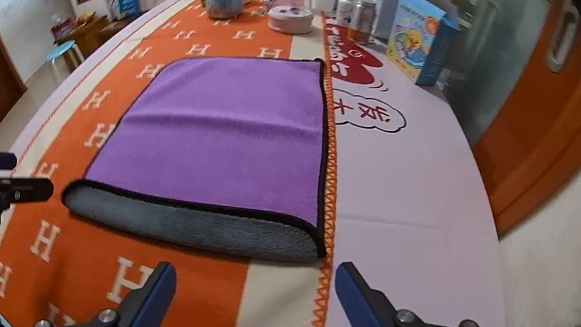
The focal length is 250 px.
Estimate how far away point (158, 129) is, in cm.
30.8
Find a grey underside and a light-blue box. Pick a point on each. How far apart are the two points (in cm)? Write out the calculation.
Grey underside: at (210, 230), depth ≈ 22.0 cm
Light-blue box: at (425, 24), depth ≈ 29.5 cm
Gap across the image ≈ 49.6 cm
Depth gap = 29.5 - 22.0 = 7.5 cm
Straight-line distance = sqrt(gap across the image^2 + depth gap^2) = sqrt(49.6^2 + 7.5^2) = 50.2 cm
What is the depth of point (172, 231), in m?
0.224
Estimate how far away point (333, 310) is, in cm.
19.9
